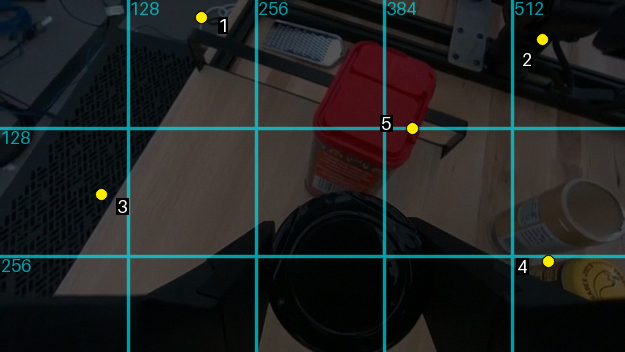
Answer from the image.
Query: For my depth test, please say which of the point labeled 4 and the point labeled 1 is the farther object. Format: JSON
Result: {"answer": "point labeled 1"}
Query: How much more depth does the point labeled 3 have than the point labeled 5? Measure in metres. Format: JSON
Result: {"answer_m": 0.38}
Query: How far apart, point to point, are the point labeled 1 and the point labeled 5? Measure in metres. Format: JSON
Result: {"answer_m": 1.63}
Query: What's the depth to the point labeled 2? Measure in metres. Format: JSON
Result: {"answer_m": 0.39}
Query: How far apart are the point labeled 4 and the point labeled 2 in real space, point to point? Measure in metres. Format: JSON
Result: {"answer_m": 0.27}
